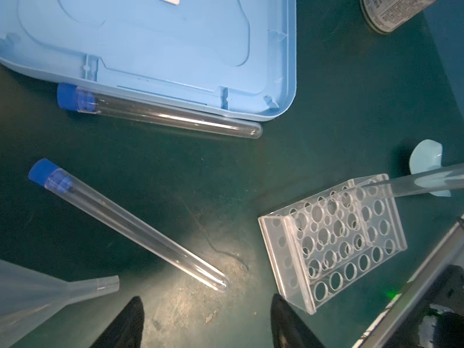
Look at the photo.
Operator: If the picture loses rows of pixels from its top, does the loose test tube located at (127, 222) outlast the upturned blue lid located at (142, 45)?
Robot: Yes
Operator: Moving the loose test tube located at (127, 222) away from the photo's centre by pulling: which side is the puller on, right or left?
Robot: Left
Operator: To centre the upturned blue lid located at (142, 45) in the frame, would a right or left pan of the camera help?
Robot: Left
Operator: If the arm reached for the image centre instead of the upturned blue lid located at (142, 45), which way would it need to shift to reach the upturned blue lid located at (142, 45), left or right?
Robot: Left
